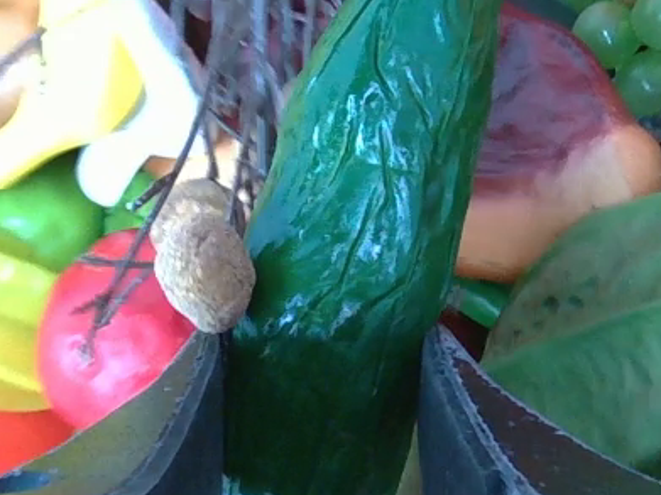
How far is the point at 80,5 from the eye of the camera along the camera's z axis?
0.739 feet

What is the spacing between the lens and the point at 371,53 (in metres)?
0.12

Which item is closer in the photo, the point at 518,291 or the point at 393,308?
the point at 393,308

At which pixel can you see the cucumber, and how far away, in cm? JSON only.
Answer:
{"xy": [367, 171], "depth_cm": 12.1}

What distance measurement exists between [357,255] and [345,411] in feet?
0.09

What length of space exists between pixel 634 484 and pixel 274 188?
0.08 m

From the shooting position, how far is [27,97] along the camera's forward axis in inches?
9.23

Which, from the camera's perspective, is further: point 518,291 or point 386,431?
point 518,291

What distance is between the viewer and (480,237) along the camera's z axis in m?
0.20

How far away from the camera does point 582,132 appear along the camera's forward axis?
0.18 metres

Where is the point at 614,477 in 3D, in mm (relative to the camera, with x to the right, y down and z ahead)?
(29, 24, 74)

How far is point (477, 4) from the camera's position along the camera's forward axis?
127 millimetres

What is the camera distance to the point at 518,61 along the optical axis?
20.1 centimetres

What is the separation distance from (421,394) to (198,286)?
38mm

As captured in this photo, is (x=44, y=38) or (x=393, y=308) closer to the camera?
(x=393, y=308)

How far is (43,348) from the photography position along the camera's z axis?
0.714 ft

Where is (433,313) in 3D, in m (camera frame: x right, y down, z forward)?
(0.019, 0.012, 0.131)

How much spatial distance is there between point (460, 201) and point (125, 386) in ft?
0.39
